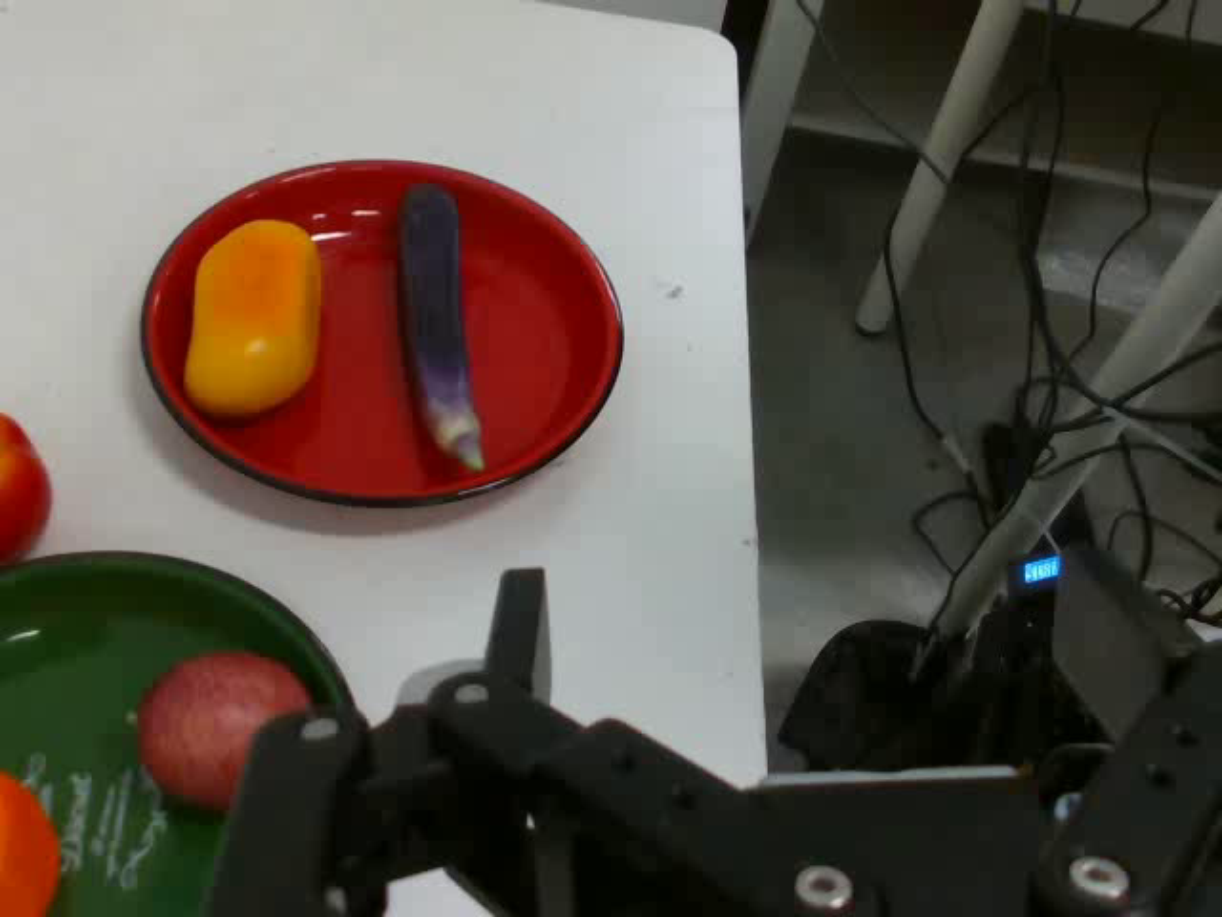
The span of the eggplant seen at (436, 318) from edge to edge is 33 mm.
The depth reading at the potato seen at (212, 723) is 437 mm.
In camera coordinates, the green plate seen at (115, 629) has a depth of 498 mm.
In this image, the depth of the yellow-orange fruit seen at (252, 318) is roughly 568 mm.
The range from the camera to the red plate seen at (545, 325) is 652 mm.
